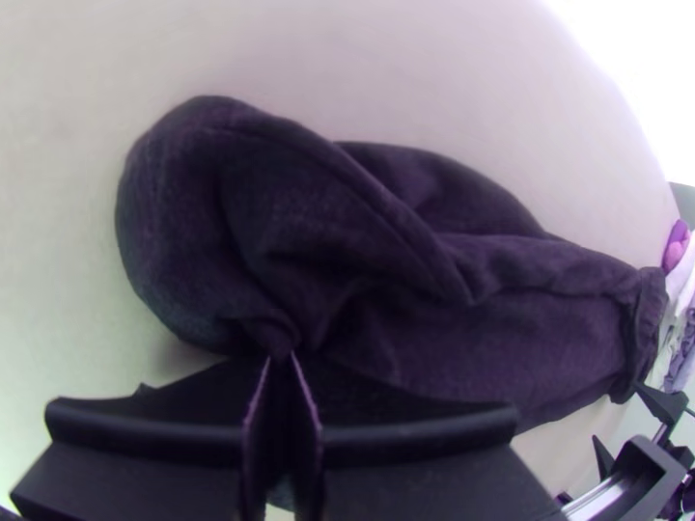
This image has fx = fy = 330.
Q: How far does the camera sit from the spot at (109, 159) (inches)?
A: 3.5 in
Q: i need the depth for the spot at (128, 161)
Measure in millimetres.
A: 91 mm
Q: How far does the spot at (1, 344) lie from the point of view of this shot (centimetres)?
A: 7.9 cm
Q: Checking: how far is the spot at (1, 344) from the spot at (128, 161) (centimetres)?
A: 10.1 cm
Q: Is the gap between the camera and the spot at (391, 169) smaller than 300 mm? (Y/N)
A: Y
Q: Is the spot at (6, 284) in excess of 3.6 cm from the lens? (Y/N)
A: Y
